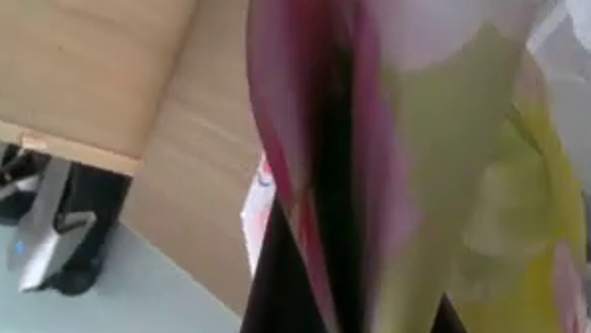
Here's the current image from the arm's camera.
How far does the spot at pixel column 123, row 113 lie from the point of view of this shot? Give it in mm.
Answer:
Depth: 654 mm.
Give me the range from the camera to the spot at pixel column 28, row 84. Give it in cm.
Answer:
The camera is 58.5 cm from the spot at pixel column 28, row 84.
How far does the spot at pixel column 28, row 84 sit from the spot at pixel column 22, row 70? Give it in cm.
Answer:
Looks like 1.4 cm.
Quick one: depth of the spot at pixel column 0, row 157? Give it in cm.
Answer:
Roughly 203.1 cm.
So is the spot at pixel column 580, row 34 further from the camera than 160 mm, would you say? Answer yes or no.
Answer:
Yes
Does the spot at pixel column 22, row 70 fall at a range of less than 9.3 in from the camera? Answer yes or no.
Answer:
No
